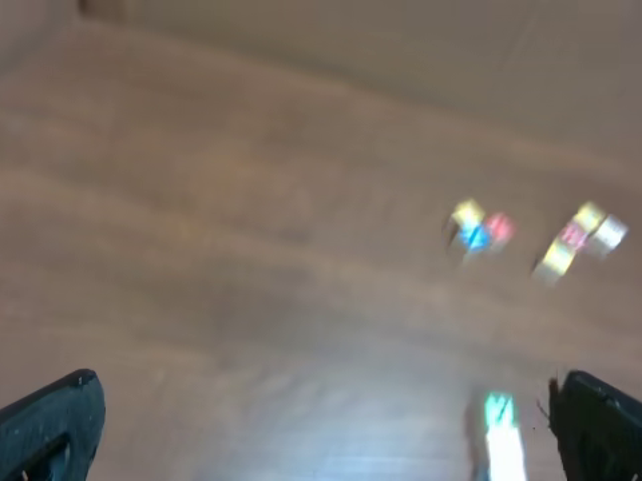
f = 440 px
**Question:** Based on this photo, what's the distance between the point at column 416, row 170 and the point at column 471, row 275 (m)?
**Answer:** approx. 0.186 meters

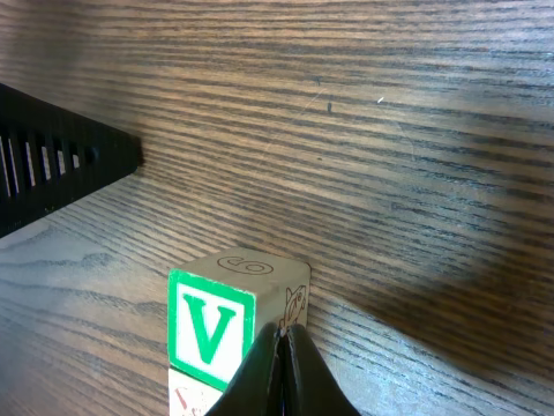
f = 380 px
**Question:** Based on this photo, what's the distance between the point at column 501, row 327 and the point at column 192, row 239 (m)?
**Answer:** approx. 0.102 meters

